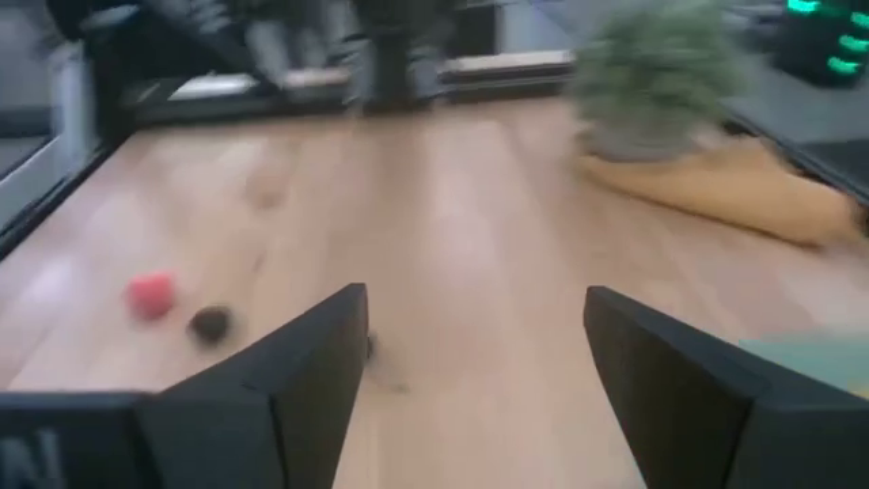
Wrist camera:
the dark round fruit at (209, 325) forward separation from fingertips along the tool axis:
15 cm.
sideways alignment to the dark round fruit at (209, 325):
Left: 16 cm.
